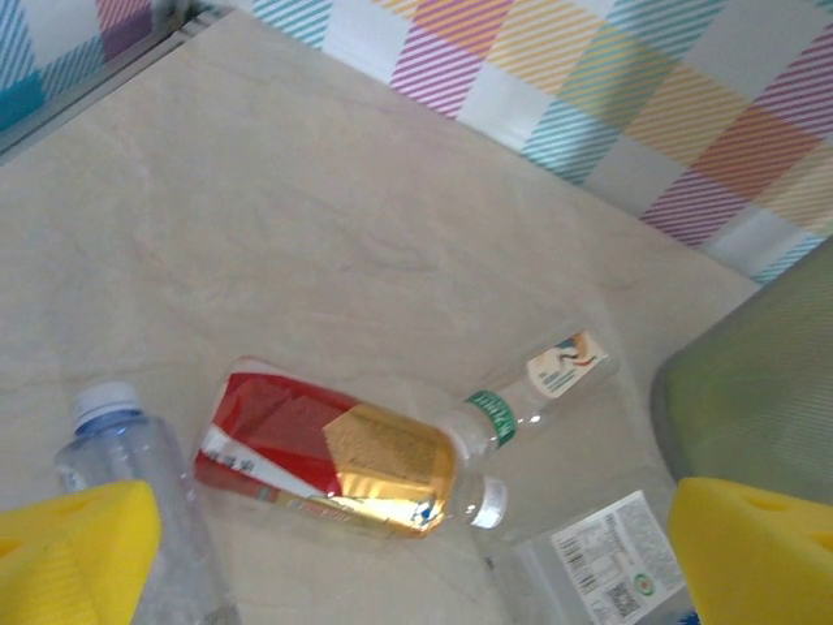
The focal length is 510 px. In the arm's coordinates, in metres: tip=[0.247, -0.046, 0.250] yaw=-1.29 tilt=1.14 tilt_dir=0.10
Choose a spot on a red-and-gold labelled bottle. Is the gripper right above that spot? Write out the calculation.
Red-and-gold labelled bottle: at (326, 456)
Spot straight below the gripper: below the image
Error right in the image ≈ 0.019 m
Error up in the image ≈ 0.076 m
Image right, in the arm's axes = (cos(yaw), sin(yaw)) = (cos(-1.29), sin(-1.29)) = (0.277, -0.961)
Image up, in the arm's axes = (-sin(yaw), cos(yaw)) = (0.961, 0.277)
Move = error right × image right + error up × image up = 0.019 × (0.277, -0.961) + 0.076 × (0.961, 0.277) = (0.078, 0.003) m
New position = tip + move = (0.247, -0.046) + (0.078, 0.003) = (0.325, -0.043) m
Length of the move = √(0.078² + 0.003²) = 0.078 m
Lined up (within 0.02 m)? 0.078 ≥ 0.02, so no
